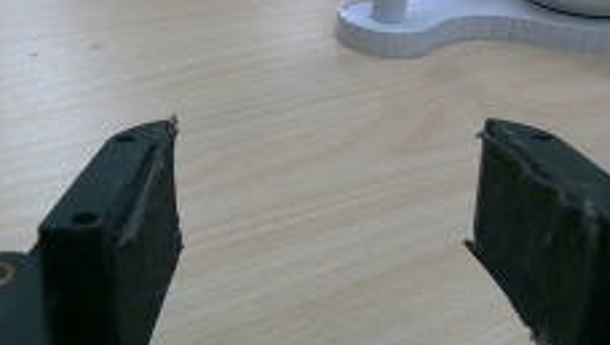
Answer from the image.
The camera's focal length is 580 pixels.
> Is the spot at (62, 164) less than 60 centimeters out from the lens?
yes
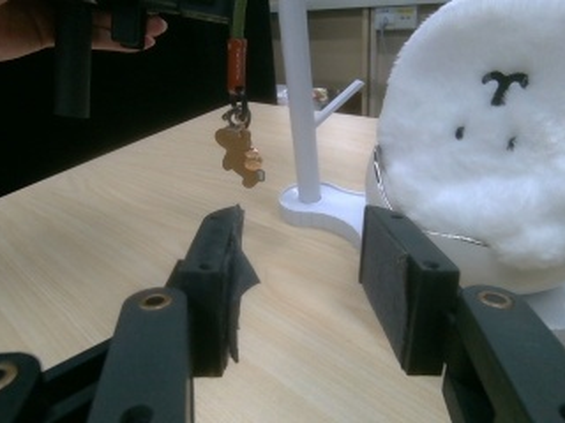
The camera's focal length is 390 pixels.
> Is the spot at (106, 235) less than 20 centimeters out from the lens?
no
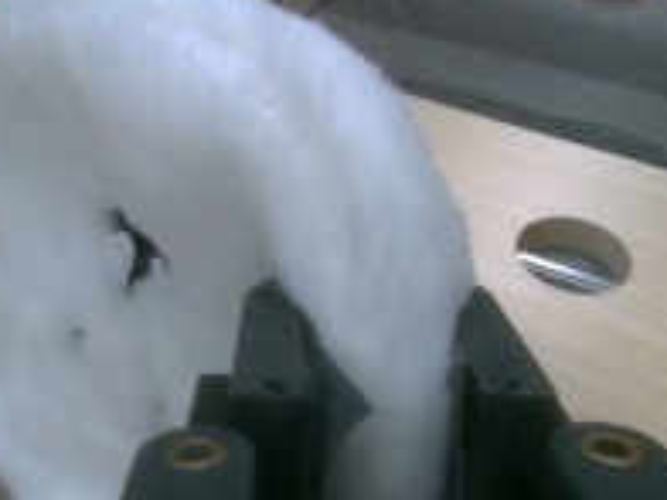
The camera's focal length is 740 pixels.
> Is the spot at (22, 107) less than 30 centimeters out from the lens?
yes
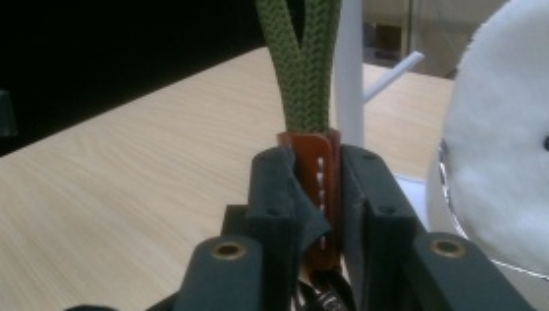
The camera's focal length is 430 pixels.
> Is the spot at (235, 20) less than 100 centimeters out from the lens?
no
